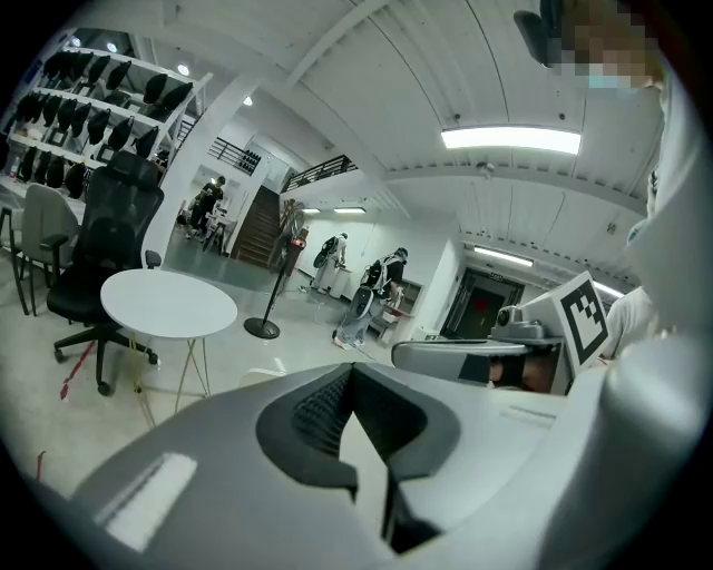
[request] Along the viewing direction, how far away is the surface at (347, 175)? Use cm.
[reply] It's about 347 centimeters away.
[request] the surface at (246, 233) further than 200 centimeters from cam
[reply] yep
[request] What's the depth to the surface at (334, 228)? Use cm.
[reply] Somewhere near 528 centimeters.
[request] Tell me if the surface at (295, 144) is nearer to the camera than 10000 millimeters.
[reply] yep
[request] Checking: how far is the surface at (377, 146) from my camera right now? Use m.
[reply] 2.13 meters, roughly.
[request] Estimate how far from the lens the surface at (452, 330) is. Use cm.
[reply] Somewhere near 532 centimeters.
